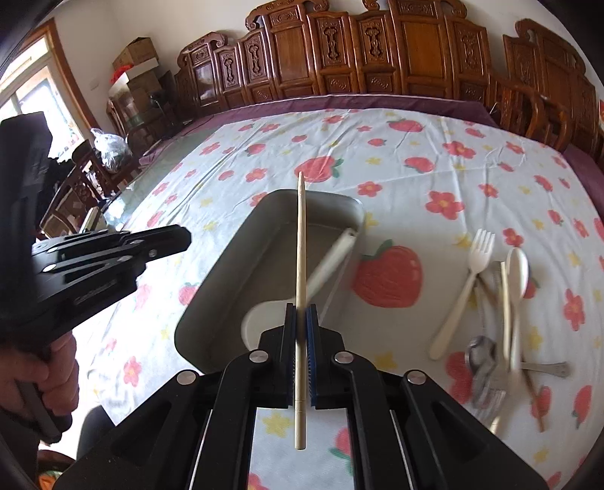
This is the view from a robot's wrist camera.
Looking at this photo, is the point at [465, 116] or the white fork at [466, 290] farther from where the picture was taken?
Answer:
The point at [465, 116]
Pick the nearer of the point at [291, 139] and the white spoon at [328, 264].
Answer:
The white spoon at [328, 264]
How much distance separates the camera from the grey metal tray at [223, 271]?
Answer:
22.8 cm
Has the point at [452, 293] got more than 10 cm of space between it and the camera? True or false?
Answer:
True
Depth of the point at [146, 329] from the viewer?
Answer:
25.5 cm
Tell me how much more distant the point at [191, 79] is than the point at [452, 192].
Answer:
96.3 cm
